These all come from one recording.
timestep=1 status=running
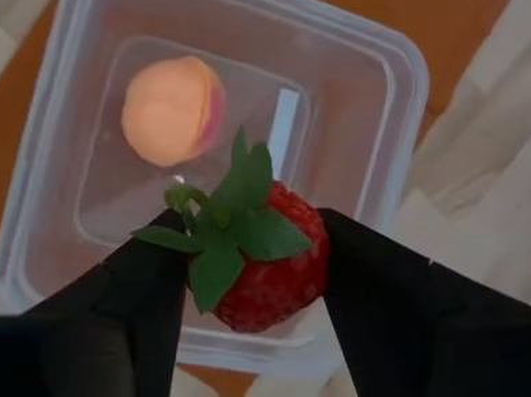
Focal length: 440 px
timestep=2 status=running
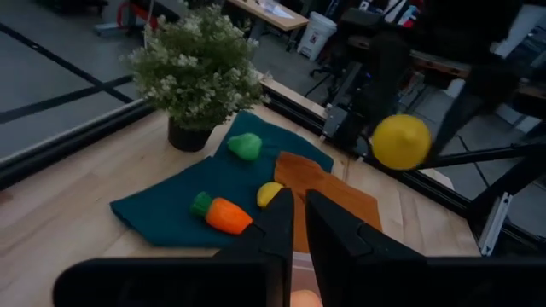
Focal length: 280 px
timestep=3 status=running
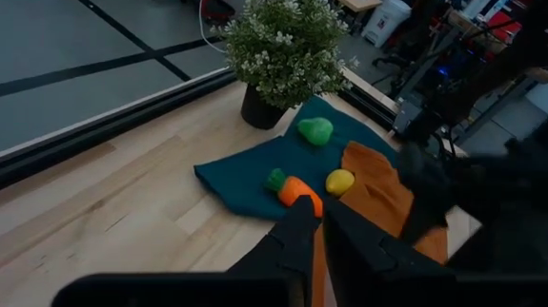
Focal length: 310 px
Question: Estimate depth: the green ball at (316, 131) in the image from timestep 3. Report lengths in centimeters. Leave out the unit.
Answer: 52.7

